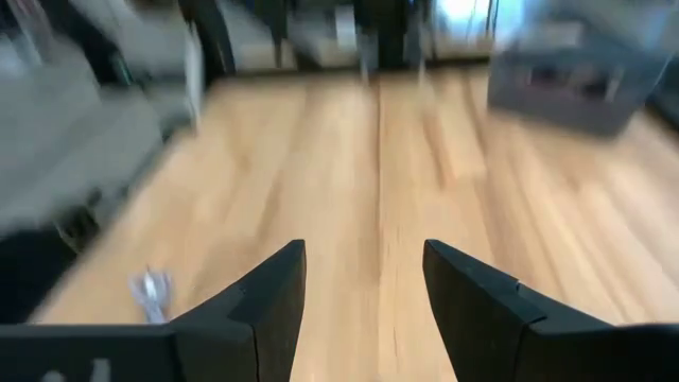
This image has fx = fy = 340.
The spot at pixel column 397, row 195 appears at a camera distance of 16.1 inches.
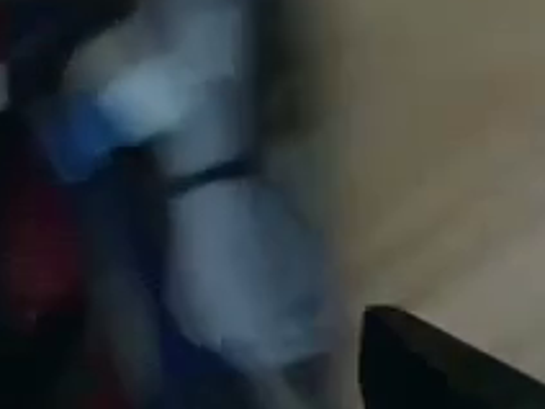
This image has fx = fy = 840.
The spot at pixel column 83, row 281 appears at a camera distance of 8.8 inches.
